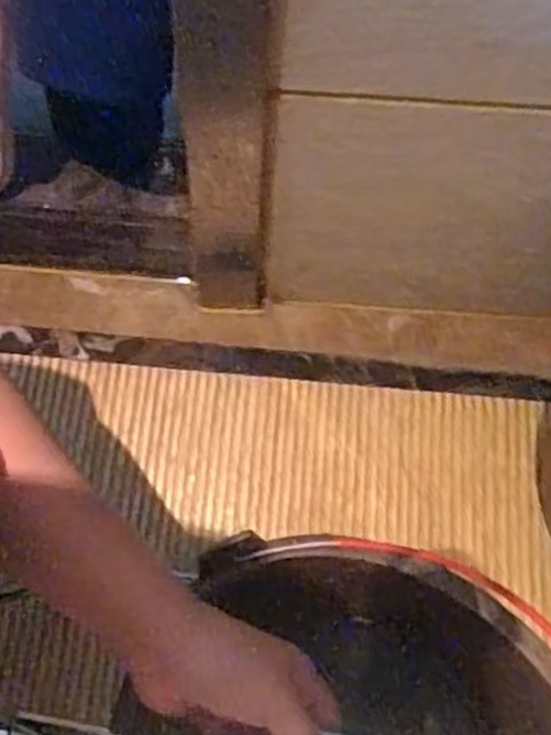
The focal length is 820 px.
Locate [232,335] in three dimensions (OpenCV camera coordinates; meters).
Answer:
(-0.039, -0.029, 0.729)

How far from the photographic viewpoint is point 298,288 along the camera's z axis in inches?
28.23

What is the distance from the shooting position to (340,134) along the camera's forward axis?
0.523 metres

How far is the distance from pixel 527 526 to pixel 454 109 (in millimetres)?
347

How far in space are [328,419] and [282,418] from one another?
0.126 feet

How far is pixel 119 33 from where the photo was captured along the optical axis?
48.7 cm

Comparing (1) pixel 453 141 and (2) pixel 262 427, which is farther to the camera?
(2) pixel 262 427

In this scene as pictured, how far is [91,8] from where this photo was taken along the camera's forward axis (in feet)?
1.563

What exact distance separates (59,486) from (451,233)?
0.359 metres

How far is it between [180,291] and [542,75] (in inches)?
14.83

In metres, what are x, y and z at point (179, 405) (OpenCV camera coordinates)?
(-0.081, 0.031, 0.686)

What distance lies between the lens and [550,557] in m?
0.668

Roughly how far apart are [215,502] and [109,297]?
0.213 meters

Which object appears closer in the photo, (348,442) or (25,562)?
(25,562)

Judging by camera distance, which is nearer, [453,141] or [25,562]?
[25,562]

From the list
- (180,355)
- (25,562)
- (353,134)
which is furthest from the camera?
(180,355)

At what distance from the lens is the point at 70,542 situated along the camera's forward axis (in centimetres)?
41.9

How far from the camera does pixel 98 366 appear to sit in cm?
69.8

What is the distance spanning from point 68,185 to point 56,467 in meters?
0.283

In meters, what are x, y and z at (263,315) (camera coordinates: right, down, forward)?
(-0.011, -0.047, 0.730)

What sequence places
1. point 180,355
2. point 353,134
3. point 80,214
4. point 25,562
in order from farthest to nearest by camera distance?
point 180,355 > point 80,214 > point 353,134 > point 25,562

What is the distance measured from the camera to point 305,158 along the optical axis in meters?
0.554

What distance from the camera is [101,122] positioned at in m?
0.542
